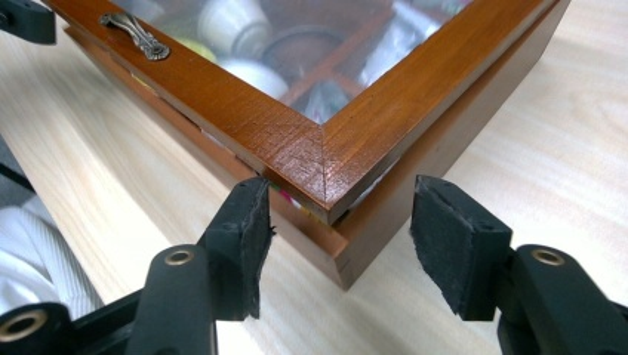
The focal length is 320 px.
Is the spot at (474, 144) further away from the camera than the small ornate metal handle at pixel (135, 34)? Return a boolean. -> True
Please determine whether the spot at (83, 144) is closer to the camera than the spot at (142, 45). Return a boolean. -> False
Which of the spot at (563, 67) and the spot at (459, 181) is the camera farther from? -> The spot at (563, 67).
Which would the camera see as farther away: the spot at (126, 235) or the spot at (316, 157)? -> The spot at (126, 235).
